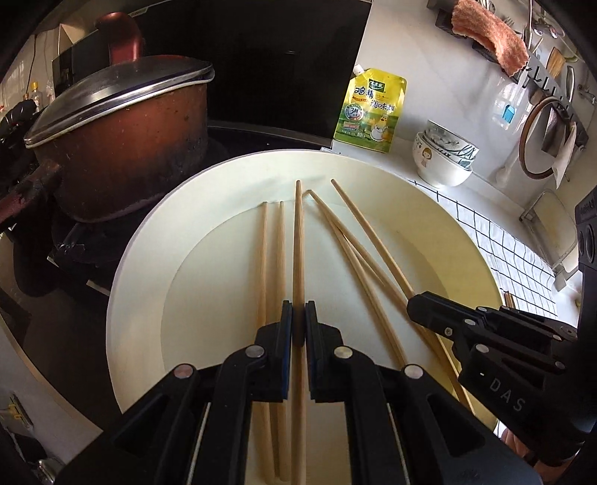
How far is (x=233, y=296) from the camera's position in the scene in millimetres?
163

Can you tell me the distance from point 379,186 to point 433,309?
0.143 m

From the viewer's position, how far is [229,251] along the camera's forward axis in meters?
0.186

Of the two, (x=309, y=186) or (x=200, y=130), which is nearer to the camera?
(x=200, y=130)

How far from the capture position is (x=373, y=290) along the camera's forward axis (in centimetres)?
18.3

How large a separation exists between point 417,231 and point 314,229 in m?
0.112

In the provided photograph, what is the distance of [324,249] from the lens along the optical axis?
20.4 cm

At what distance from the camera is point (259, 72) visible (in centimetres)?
30.2

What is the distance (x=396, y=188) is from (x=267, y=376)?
211 millimetres

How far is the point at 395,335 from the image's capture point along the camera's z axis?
0.526 feet

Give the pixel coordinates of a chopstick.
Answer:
(297, 238)

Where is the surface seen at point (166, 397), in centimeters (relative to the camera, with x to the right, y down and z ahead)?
(-4.2, 4.7, 5.3)

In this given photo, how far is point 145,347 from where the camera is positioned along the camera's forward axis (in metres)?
0.108

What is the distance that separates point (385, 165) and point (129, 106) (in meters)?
0.414

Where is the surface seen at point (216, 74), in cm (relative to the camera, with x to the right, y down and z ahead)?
(-14.9, -32.1, 30.6)

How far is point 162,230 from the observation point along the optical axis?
0.138 m

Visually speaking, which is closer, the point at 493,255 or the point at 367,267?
the point at 367,267

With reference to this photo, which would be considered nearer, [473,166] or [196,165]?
[196,165]

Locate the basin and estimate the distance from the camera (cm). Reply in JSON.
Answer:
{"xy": [141, 238], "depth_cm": 11.8}
